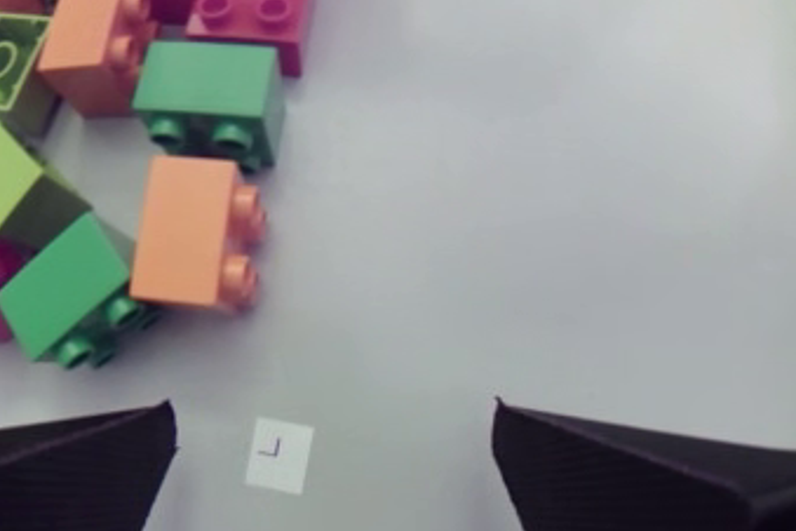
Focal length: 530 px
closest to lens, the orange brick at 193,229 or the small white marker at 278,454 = orange brick
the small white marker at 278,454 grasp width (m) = 0.016
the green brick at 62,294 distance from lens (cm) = 10.6
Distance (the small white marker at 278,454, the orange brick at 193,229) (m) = 0.062
